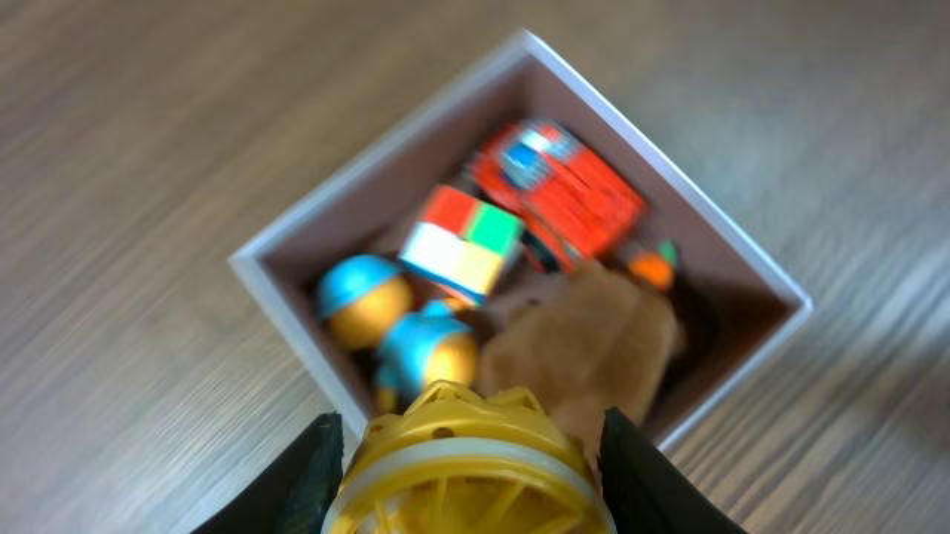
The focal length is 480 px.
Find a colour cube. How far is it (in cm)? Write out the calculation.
Position in the image: (460, 251)
Edges: (419, 218), (505, 266)
Size in pixels = √((505 − 419)² + (266 − 218)²) = 98 px
Physical size ≈ 5.6 cm
Depth = focal length × physical size ÷ size in pixels = 480 × 5.6 ÷ 98 = 27.4 cm
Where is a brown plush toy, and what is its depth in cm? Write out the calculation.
Position in the image: (582, 349)
Edges: (521, 312), (655, 394)
Size in pixels = √((655 − 521)² + (394 − 312)²) = 157 px
Physical size ≈ 7.5 cm
Depth = focal length × physical size ÷ size in pixels = 480 × 7.5 ÷ 157 = 22.9 cm
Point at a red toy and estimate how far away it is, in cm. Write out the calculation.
Position in the image: (539, 172)
Edges: (500, 133), (604, 250)
Size in pixels = √((604 − 500)² + (250 − 133)²) = 157 px
Physical size ≈ 8.8 cm
Depth = focal length × physical size ÷ size in pixels = 480 × 8.8 ÷ 157 = 26.9 cm
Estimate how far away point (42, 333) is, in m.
0.320
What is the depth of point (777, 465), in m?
0.283
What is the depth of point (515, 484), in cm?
7.9
